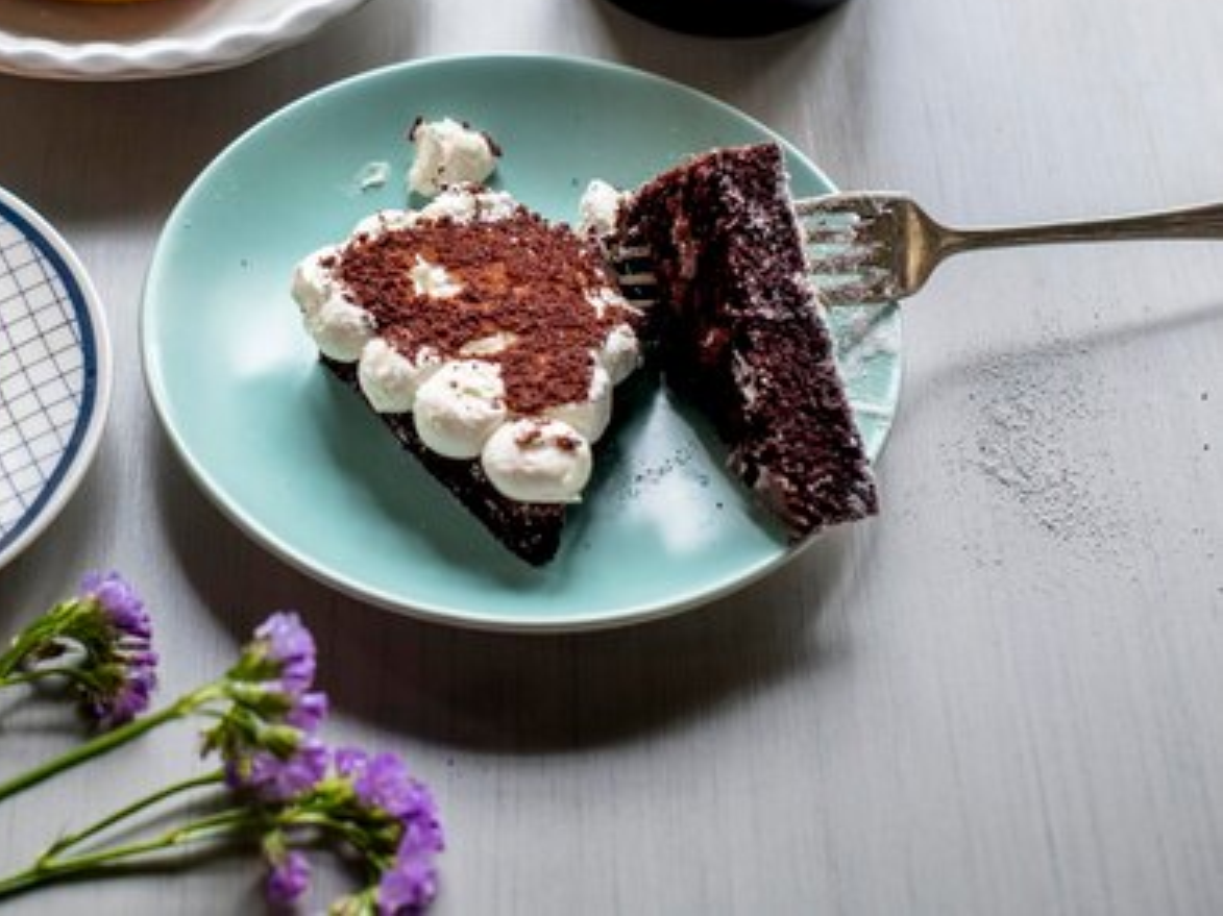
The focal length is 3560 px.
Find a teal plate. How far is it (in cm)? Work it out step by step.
Location: (329, 436)
Endpoints: (167, 229), (805, 542)
Size in pixels = √((805 − 167)² + (542 − 229)²) = 711 px
Real size ≈ 14.8 cm
Distance from the camera = focal length × real size ÷ size in pixels = 3560 × 14.8 ÷ 711 = 74.1 cm
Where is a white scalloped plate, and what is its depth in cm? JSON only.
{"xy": [198, 29], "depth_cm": 83.2}
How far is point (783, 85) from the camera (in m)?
0.822
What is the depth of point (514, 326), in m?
0.731
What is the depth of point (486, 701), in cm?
70.5
